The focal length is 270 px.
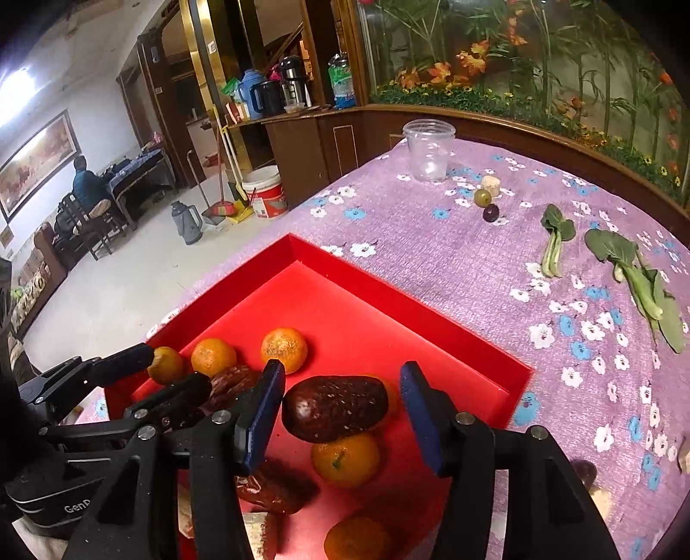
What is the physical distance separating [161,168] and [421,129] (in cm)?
396.5

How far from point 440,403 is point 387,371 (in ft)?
0.301

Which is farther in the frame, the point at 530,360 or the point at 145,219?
the point at 145,219

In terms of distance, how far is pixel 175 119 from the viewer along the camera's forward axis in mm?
2315

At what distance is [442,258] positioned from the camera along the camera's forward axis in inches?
9.47

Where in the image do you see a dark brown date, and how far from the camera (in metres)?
[334,407], 0.108 metres

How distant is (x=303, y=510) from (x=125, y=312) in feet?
6.784

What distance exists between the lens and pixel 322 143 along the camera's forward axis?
4.064ft

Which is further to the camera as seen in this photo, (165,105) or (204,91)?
(165,105)

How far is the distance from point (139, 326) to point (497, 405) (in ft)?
6.075

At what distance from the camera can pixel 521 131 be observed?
2.427 ft

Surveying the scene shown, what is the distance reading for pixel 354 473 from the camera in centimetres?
10.9

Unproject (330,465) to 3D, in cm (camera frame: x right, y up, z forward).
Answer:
(-0.5, -8.2, 11.0)

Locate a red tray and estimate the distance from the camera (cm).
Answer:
[387,293], 18.8 cm

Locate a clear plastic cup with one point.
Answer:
(429, 148)

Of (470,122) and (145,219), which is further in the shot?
(145,219)

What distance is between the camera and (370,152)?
4.247 ft

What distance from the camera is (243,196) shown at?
1904 mm

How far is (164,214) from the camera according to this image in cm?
250.8

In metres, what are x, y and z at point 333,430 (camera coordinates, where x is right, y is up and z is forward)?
(-0.003, -0.059, 0.107)
